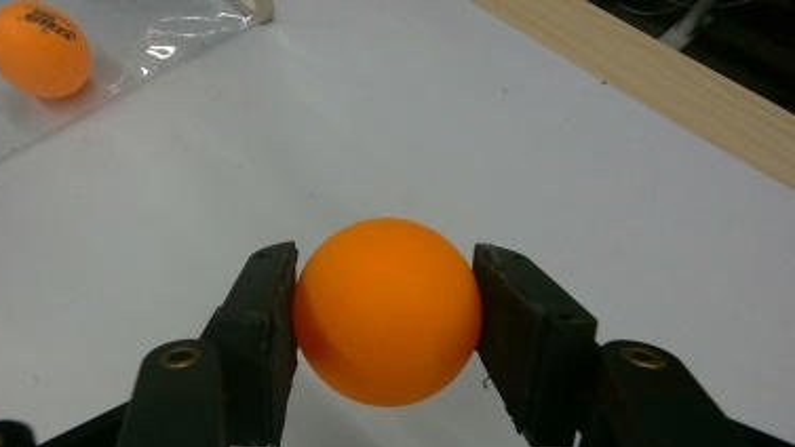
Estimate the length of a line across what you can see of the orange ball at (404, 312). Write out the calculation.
Physical size: about 3.3 cm
Opposite edges: (294, 312), (479, 312)
Size in the image = 479 - 294 = 185 px
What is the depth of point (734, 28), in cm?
130.4
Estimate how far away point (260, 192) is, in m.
0.205
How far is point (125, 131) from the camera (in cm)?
21.6
